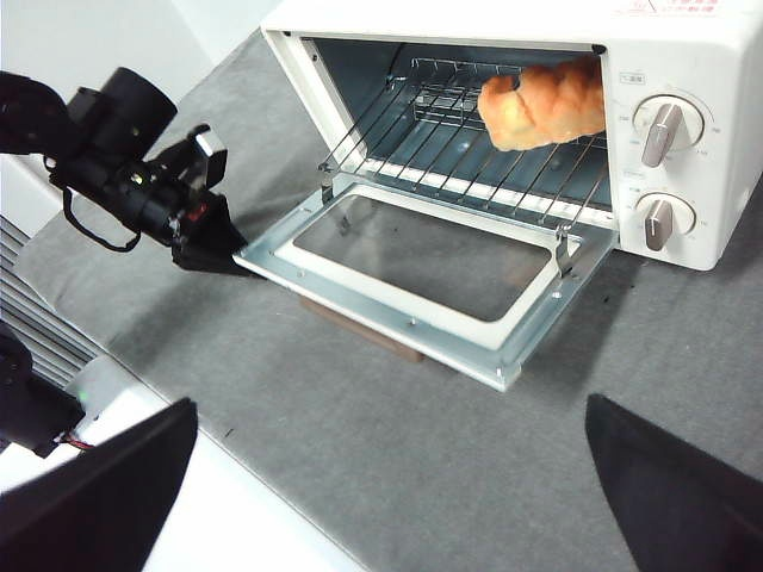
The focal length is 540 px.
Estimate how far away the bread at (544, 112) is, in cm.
36.2
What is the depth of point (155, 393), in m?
0.53
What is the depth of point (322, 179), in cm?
62.9
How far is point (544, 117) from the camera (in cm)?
36.7
